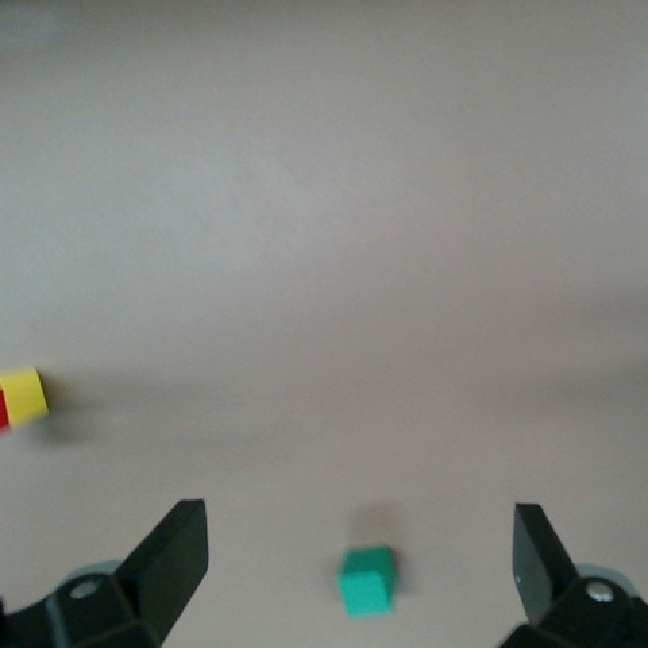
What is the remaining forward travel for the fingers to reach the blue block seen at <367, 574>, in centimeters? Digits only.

34.1

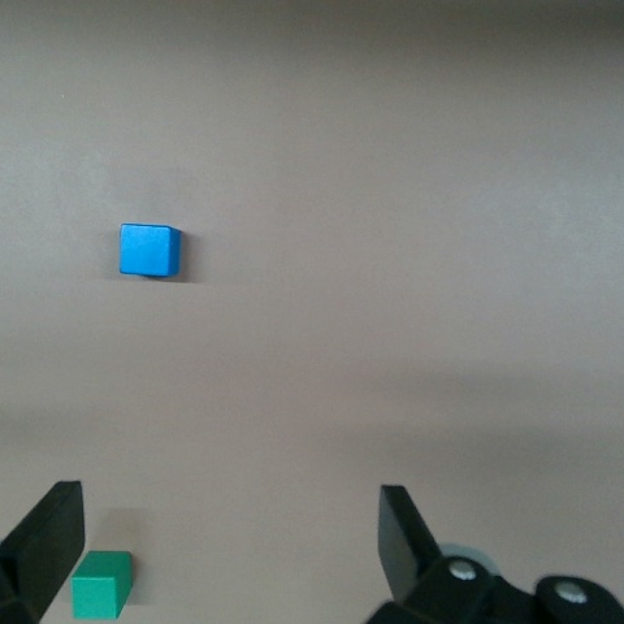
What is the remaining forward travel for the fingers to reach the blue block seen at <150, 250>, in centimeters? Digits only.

33.9

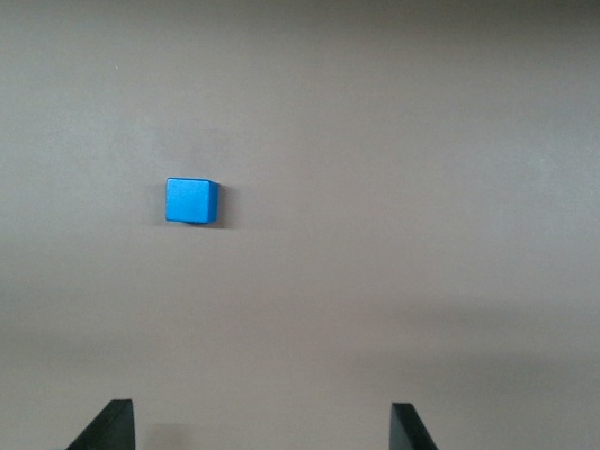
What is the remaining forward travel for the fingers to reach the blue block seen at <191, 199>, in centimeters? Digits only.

34.0

